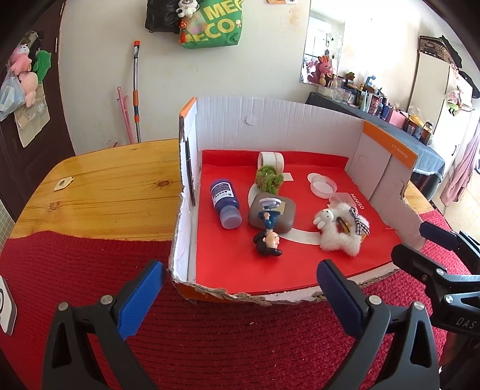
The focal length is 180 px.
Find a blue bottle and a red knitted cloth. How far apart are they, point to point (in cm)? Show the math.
Blue bottle: at (225, 204), depth ≈ 18.6 cm
Red knitted cloth: at (210, 345), depth ≈ 11.0 cm
Gap in the image plane ≈ 10.8 cm
Depth gap = 18.6 - 11.0 = 7.6 cm
Distance = √(gap in the image plane² + depth gap²) = √(10.8² + 7.6²) = 13.2 cm
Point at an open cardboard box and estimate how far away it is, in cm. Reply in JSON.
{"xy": [270, 120], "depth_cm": 24.1}
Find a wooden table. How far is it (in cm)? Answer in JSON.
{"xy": [105, 186], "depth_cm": 24.0}
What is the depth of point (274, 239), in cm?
15.7
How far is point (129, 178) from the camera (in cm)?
25.7
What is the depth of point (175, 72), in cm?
84.6
